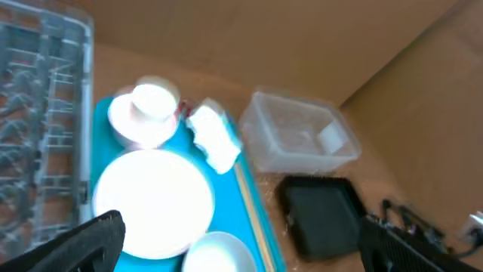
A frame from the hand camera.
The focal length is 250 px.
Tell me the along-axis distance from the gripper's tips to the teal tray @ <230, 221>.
Still 0.27 m.

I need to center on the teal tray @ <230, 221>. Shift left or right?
left

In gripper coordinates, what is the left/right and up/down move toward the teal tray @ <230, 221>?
Go 0.02 m to the left and 0.27 m down.

